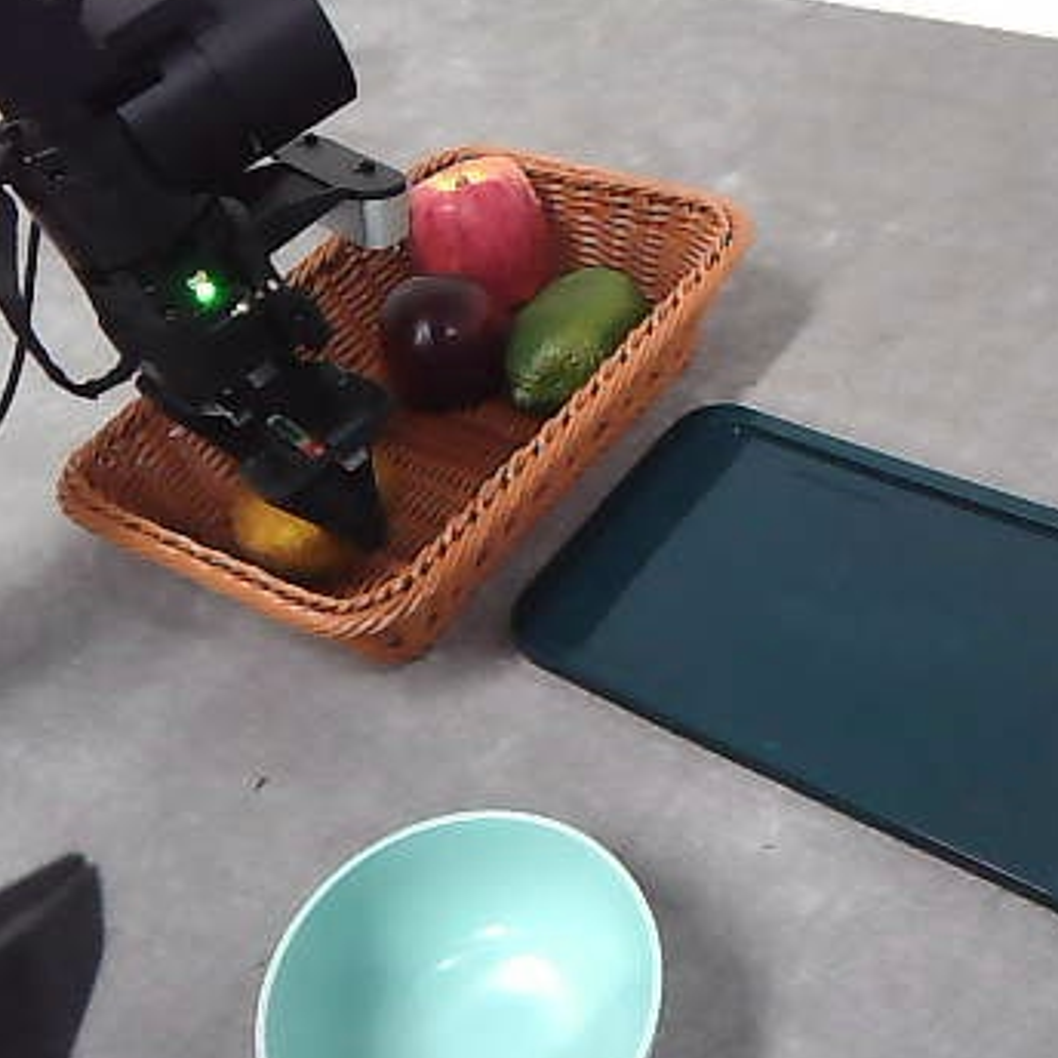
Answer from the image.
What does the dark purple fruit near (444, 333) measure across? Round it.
about 2 inches
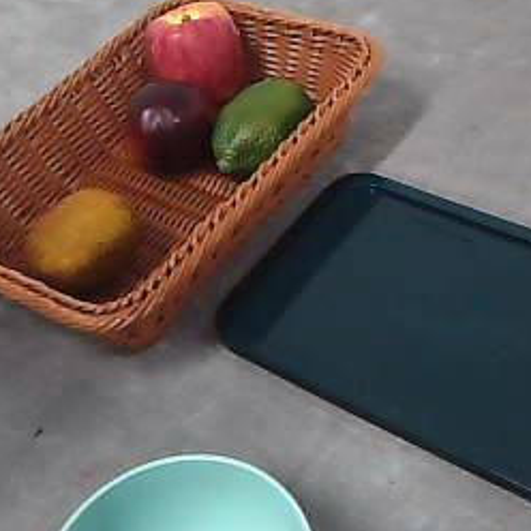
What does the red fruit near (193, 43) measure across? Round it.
about 3 inches
